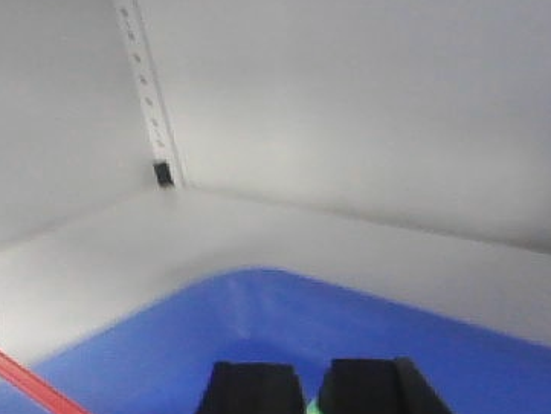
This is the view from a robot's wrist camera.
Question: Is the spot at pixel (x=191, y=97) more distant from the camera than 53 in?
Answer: no

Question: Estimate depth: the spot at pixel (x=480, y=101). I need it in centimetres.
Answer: 42.6

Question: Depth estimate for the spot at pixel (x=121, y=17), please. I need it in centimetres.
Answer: 66.2

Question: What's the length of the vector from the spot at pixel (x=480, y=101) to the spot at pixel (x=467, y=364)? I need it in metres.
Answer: 0.188

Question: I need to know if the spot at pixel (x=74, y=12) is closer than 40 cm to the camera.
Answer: no

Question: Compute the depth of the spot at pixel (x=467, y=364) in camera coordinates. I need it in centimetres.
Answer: 28.9

